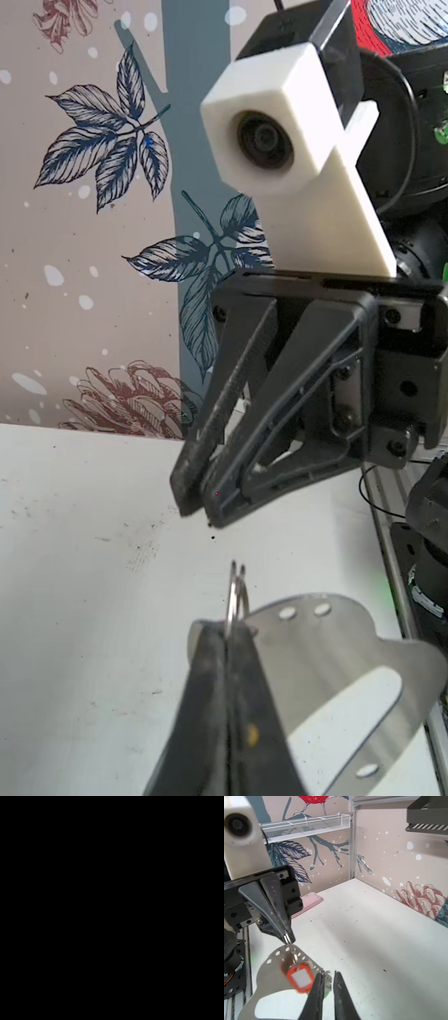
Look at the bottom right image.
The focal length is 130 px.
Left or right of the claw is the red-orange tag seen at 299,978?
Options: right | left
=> left
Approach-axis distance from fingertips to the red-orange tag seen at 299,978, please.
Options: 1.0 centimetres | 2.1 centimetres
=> 2.1 centimetres
